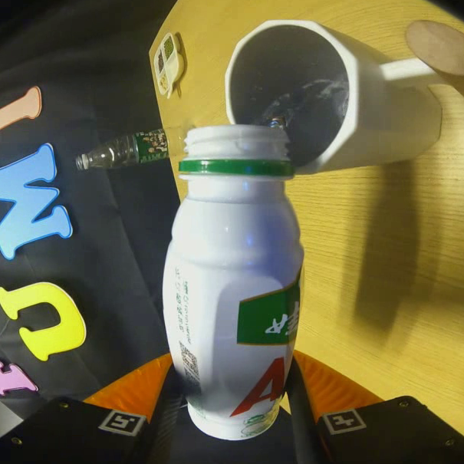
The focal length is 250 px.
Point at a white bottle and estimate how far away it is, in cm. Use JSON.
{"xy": [232, 277], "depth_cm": 7.6}
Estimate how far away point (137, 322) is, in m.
0.740
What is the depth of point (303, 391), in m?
0.095
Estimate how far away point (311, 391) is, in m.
0.094
